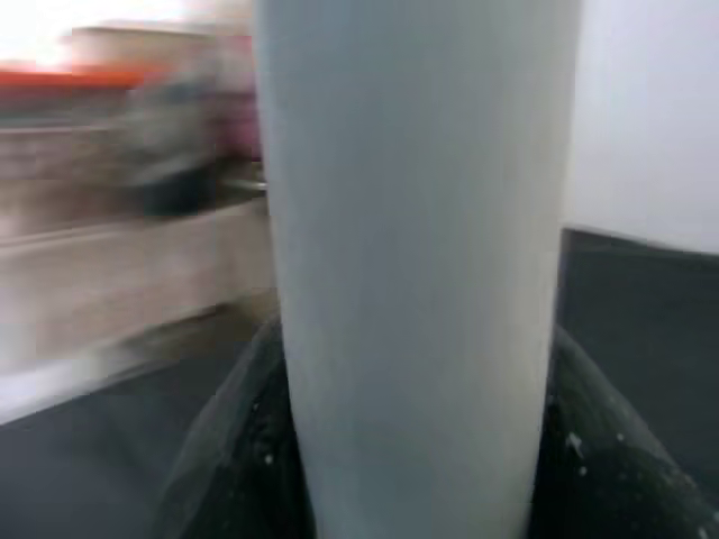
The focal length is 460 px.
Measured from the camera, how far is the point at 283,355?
0.218 feet

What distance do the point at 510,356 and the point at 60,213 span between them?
3.202 ft

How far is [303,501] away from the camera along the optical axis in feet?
0.208

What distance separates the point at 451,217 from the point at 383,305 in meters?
0.014

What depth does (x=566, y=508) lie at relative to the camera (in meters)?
0.060

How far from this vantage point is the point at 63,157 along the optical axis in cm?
83.5

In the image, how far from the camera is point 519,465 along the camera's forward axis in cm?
6.0

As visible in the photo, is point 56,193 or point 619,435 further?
point 56,193

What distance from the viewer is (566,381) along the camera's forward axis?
0.201ft

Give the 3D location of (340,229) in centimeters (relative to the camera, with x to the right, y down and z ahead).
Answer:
(-0.2, -0.4, 5.6)

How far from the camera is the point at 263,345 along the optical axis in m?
0.068

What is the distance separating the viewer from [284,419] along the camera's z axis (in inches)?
2.42

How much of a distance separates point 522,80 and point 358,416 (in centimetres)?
4.5

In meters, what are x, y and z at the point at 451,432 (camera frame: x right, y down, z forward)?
(0.011, 0.020, 0.055)

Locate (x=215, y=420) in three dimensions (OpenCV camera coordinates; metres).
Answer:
(-0.019, 0.021, 0.060)

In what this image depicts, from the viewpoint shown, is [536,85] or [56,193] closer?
[536,85]

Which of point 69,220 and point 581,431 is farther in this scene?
point 69,220

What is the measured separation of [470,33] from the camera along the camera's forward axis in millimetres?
51

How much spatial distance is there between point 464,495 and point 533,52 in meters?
0.054
